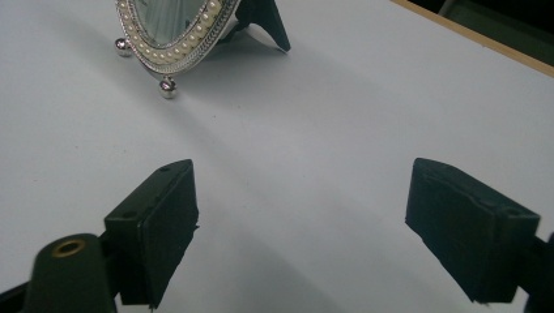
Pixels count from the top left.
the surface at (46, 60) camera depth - 18.9 cm
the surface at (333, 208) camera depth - 15.9 cm
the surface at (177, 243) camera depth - 7.9 cm
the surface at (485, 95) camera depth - 27.0 cm
